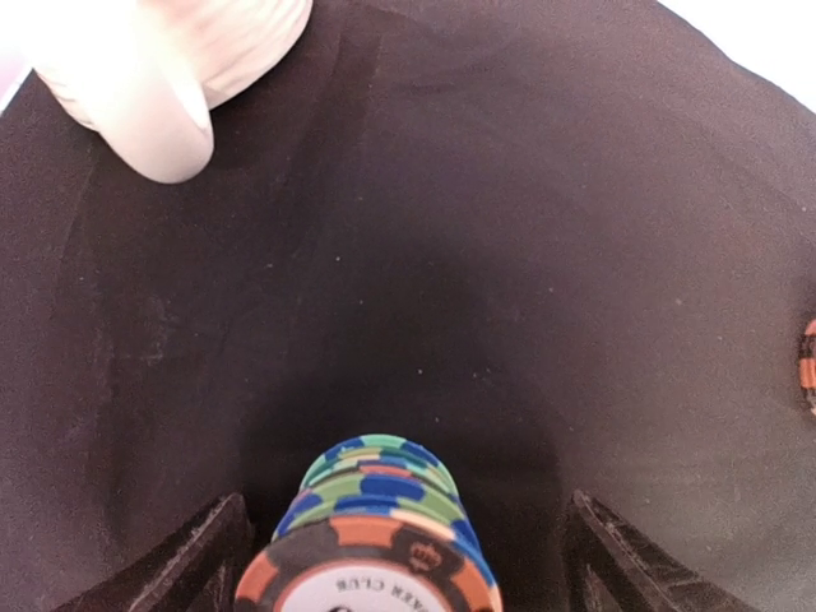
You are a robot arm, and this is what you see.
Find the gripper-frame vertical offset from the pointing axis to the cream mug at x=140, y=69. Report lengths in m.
0.099 m up
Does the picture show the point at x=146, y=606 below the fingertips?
yes
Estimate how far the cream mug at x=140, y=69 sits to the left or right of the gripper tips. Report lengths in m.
0.049 m left
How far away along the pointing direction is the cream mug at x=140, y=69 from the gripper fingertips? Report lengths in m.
0.013 m
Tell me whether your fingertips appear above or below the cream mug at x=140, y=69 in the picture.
below
